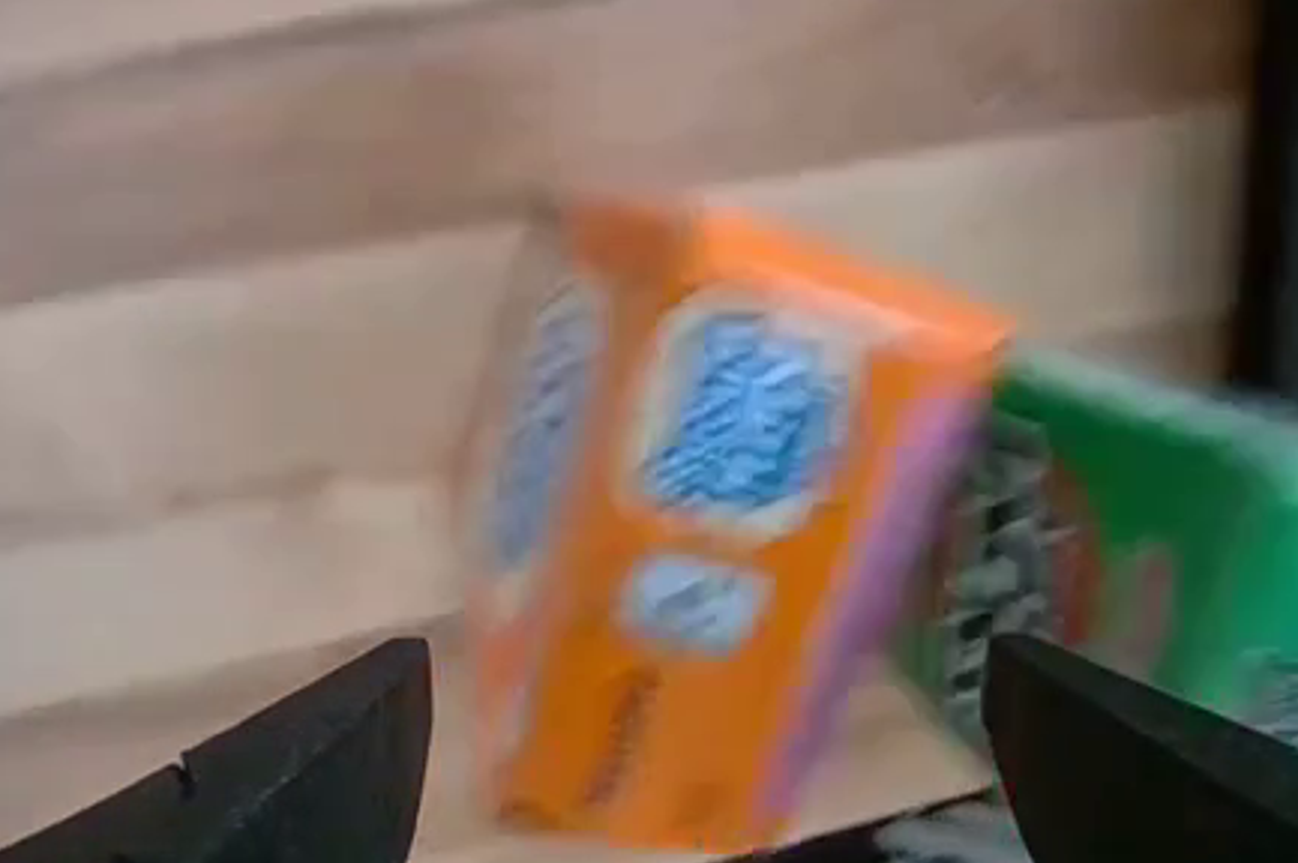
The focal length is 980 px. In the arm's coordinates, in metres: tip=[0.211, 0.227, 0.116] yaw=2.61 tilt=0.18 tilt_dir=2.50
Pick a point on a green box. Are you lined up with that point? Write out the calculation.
Green box: at (1209, 570)
Spot straight below the gripper: (721, 672)
Offset right in the image ≈ 0.074 m
Offset up in the image ≈ 0.001 m
Image right, in the arm's axes = (cos(yaw), sin(yaw)) = (cos(2.61), sin(2.61)) = (-0.862, 0.507)
Image up, in the arm's axes = (-sin(yaw), cos(yaw)) = (-0.507, -0.862)
Move = offset right × image right + offset up × image up = 0.074 × (-0.862, 0.507) + 0.001 × (-0.507, -0.862) = (-0.064, 0.037) m
Goal = tip + move = (0.211, 0.227) + (-0.064, 0.037) = (0.147, 0.264) m
Distance to move = √((-0.064)² + 0.037²) = 0.074 m
Lined up (within 0.02 m)? 0.074 ≥ 0.02, so no
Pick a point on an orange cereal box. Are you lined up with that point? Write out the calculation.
Orange cereal box: at (699, 537)
Spot straight below the gripper: (721, 672)
Offset right in the image ≈ -0.003 m
Offset up in the image ≈ 0.017 m
Image right, in the arm's axes = (cos(yaw), sin(yaw)) = (cos(2.61), sin(2.61)) = (-0.862, 0.507)
Image up, in the arm's axes = (-sin(yaw), cos(yaw)) = (-0.507, -0.862)
Move = offset right × image right + offset up × image up = -0.003 × (-0.862, 0.507) + 0.017 × (-0.507, -0.862) = (-0.006, -0.016) m
Goal = tip + move = (0.211, 0.227) + (-0.006, -0.016) = (0.205, 0.211) m
Distance to move = √((-0.006)² + (-0.016)²) = 0.017 m
Lined up (within 0.02 m)? 0.017 < 0.02, so yes
